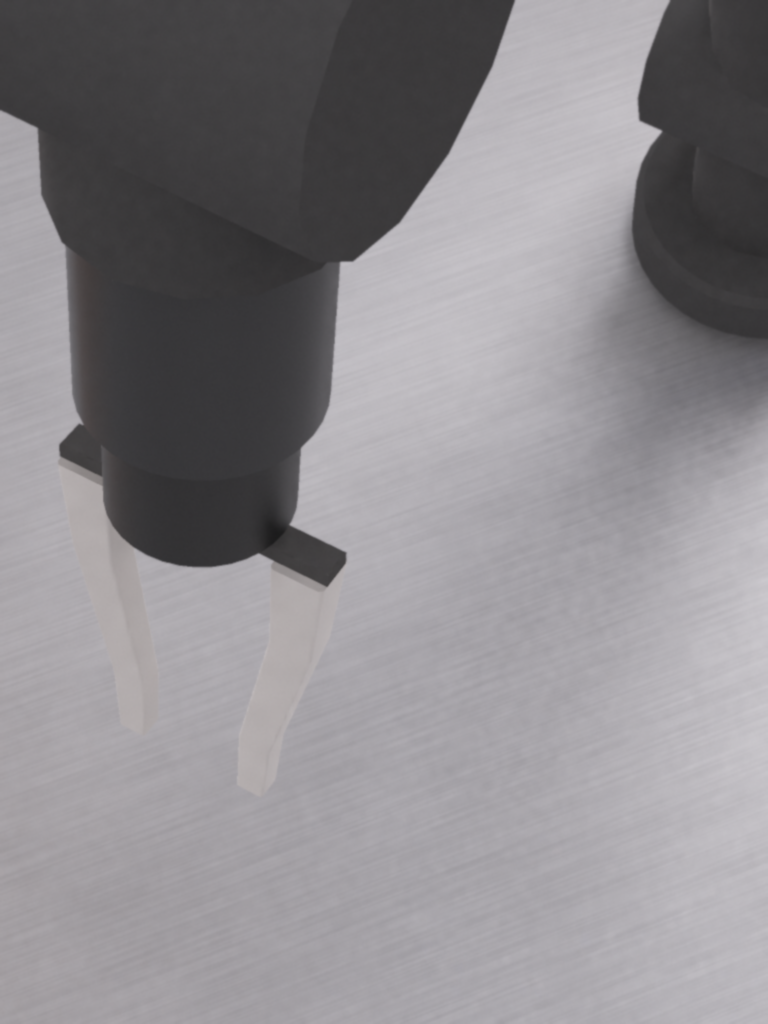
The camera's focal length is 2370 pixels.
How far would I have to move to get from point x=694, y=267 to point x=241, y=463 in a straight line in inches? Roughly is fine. ~25 inches
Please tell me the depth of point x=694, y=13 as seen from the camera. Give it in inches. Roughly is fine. 43 inches.
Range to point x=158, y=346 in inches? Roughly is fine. Roughly 23 inches from the viewpoint.
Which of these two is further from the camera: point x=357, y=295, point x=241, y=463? Point x=357, y=295 is further away.
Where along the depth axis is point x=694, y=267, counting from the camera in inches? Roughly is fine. It's about 47 inches away.
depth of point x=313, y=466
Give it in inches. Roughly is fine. The depth is 47 inches.
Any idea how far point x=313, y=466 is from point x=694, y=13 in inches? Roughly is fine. About 11 inches.
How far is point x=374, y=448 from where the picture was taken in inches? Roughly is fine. Somewhere near 47 inches.
